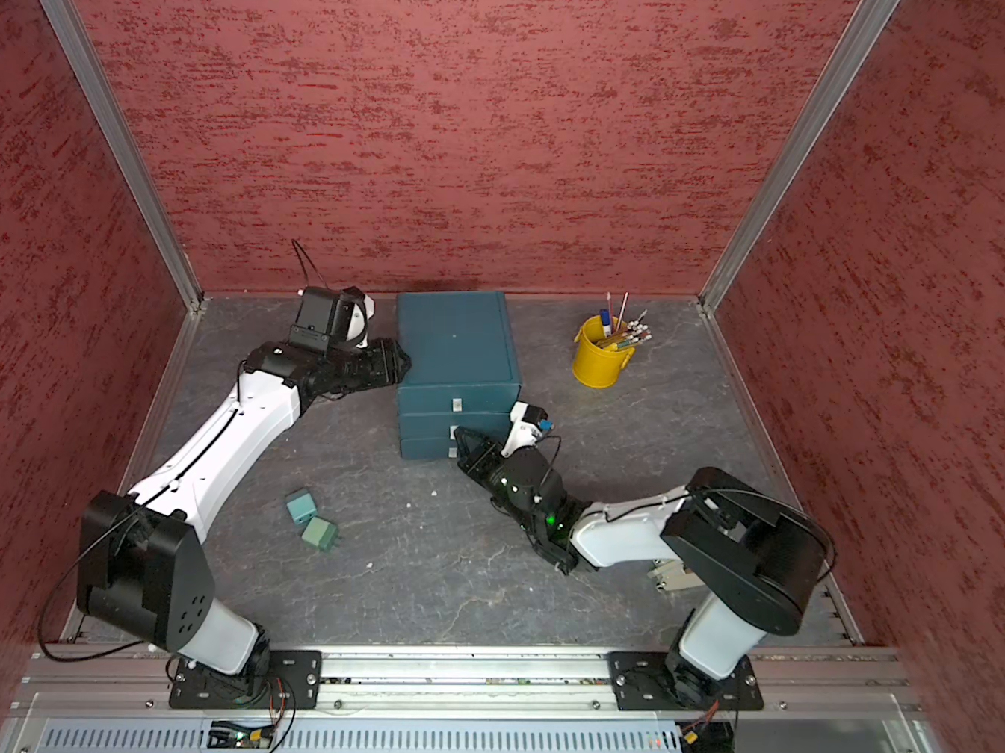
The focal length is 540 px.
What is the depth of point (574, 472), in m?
0.96
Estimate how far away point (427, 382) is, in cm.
81.1
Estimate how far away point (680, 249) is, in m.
1.18
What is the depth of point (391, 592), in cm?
83.3
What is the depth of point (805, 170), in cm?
96.8
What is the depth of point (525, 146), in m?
0.98
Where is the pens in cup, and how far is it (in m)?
(624, 333), 0.956 m
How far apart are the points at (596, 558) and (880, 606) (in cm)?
51.7
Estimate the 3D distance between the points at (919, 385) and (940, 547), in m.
0.21
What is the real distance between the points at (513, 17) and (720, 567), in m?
0.78
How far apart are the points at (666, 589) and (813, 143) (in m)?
0.80
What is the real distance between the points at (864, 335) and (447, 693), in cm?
82.2
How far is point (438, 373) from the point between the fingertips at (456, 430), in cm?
11.8
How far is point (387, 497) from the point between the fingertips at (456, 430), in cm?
17.6
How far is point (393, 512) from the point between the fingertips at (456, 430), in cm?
18.0
